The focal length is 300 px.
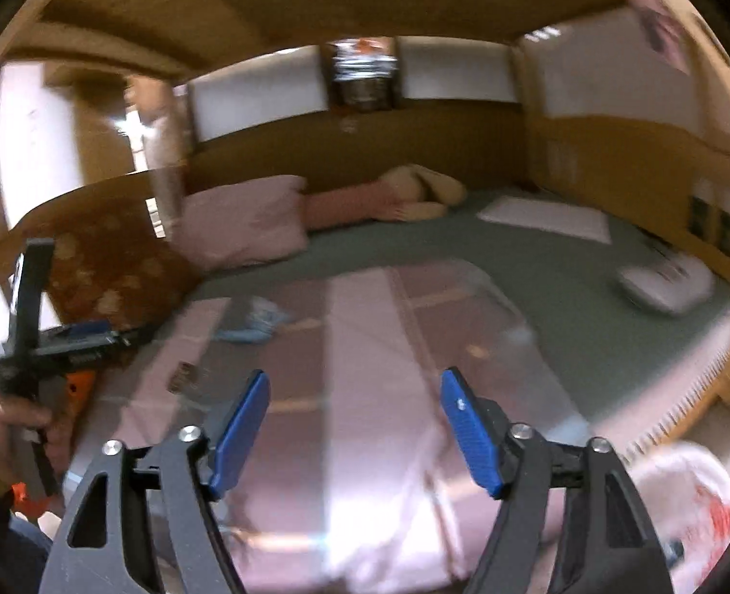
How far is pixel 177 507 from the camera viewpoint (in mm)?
47

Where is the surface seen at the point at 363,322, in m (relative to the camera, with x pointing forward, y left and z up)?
(0.565, 0.004, -0.048)

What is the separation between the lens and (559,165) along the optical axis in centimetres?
117.9

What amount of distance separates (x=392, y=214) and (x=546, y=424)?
0.944 metres

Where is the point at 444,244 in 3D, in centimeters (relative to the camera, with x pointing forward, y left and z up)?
(85.2, -23.5, 15.5)

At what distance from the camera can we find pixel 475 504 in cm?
23.9

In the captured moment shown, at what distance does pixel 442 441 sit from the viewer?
1.031 feet

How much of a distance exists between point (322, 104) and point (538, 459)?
162.2cm

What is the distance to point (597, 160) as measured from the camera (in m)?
0.906

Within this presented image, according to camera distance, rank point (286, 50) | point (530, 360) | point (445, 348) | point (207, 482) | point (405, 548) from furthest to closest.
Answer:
point (286, 50)
point (445, 348)
point (530, 360)
point (405, 548)
point (207, 482)

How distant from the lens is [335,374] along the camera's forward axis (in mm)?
450

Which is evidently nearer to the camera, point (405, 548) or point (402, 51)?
point (405, 548)

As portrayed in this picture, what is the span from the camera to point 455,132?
1.337 m

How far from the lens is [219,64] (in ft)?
3.312

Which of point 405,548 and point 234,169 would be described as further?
point 234,169

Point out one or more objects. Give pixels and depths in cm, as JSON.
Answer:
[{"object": "pink pillow", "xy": [246, 220], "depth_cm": 97.3}, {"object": "bed", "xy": [531, 283], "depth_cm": 59.1}, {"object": "long pink bolster", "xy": [343, 203], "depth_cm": 112.9}, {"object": "beige soft toy", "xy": [425, 186], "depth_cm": 111.4}]

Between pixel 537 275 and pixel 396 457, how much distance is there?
0.535 meters

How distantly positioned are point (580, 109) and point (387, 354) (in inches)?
58.38
